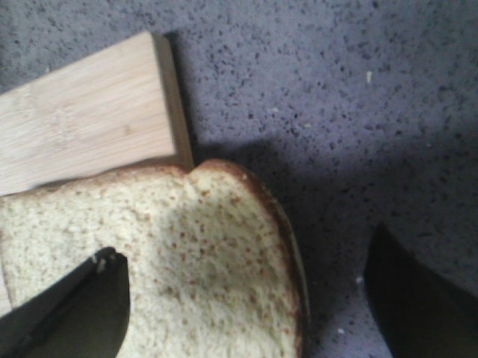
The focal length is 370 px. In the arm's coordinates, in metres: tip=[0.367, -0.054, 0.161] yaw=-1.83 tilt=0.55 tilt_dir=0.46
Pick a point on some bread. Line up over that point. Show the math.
Bread: at (205, 236)
Spot straight below the gripper: (262, 261)
Gap right in the image ≈ -0.022 m
Gap up in the image ≈ 0.009 m
Image right, in the arm's axes = (cos(yaw), sin(yaw)) = (cos(-1.83), sin(-1.83)) = (-0.256, -0.967)
Image up, in the arm's axes = (-sin(yaw), cos(yaw)) = (0.967, -0.256)
Move = gap right × image right + gap up × image up = -0.022 × (-0.256, -0.967) + 0.009 × (0.967, -0.256) = (0.014, 0.019) m
Goal = tip + move = (0.367, -0.054) + (0.014, 0.019) = (0.381, -0.035) m
Length of the move = √(0.014² + 0.019²) = 0.024 m
Lined up already (within 0.02 m)? 0.024 ≥ 0.02, so no
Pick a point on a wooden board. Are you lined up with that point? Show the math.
Wooden board: at (105, 112)
Spot straight below the gripper: (262, 261)
Gap right in the image ≈ -0.081 m
Gap up in the image ≈ 0.065 m
Image right, in the arm's axes = (cos(yaw), sin(yaw)) = (cos(-1.83), sin(-1.83)) = (-0.256, -0.967)
Image up, in the arm's axes = (-sin(yaw), cos(yaw)) = (0.967, -0.256)
Move = gap right × image right + gap up × image up = -0.081 × (-0.256, -0.967) + 0.065 × (0.967, -0.256) = (0.084, 0.062) m
Goal = tip + move = (0.367, -0.054) + (0.084, 0.062) = (0.451, 0.008) m
Length of the move = √(0.084² + 0.062²) = 0.104 m
Lined up (within 0.02 m)? 0.104 ≥ 0.02, so no
